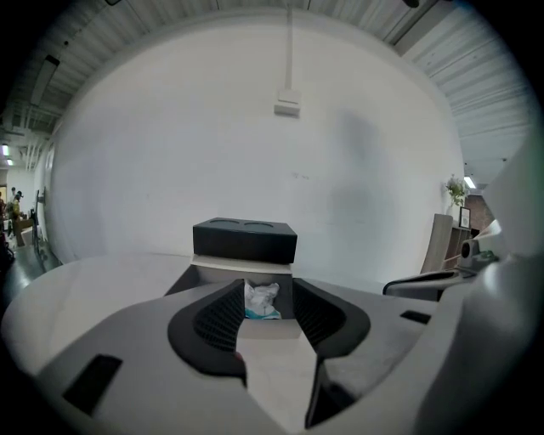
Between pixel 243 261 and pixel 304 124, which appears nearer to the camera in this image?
pixel 243 261

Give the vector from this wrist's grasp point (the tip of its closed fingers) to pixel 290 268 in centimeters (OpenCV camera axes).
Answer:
(3.5, 6.5, 16.7)

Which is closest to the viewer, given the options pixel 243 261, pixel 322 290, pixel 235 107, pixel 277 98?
pixel 322 290

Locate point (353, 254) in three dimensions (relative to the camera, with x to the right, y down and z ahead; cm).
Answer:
(32.5, 14.9, 45.0)

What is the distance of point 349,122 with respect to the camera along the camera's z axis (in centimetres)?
38.8

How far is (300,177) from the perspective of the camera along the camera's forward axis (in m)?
0.408

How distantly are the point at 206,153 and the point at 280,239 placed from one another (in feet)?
1.227

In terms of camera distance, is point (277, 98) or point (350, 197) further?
point (350, 197)

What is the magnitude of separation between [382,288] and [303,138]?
559 mm

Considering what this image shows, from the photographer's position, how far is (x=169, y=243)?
0.412m

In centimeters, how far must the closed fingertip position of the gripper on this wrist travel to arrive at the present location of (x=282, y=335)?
15.5

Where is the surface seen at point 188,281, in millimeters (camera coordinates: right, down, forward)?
(-183, 143, 237)

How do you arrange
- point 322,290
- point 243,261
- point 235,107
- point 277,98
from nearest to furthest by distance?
1. point 322,290
2. point 243,261
3. point 277,98
4. point 235,107

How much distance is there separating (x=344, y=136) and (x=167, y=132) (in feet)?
2.227

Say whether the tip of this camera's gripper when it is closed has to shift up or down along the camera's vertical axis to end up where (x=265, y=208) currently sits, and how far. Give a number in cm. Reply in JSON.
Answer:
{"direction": "up", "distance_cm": 8.1}

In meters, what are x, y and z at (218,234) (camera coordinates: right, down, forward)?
(-0.117, 0.040, 0.273)

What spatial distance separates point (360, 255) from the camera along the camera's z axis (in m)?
0.452

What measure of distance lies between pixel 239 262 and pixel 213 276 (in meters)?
0.077

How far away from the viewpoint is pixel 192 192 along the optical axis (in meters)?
0.396

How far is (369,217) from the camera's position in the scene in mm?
435

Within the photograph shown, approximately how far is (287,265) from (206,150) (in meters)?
0.438

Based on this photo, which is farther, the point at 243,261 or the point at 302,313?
the point at 243,261

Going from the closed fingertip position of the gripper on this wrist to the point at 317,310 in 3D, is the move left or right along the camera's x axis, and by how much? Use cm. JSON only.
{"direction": "right", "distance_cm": 2.0}

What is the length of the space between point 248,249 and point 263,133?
14.45 inches

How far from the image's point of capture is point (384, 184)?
42.2 centimetres

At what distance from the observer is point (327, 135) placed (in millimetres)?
393

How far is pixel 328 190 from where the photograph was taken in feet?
1.370
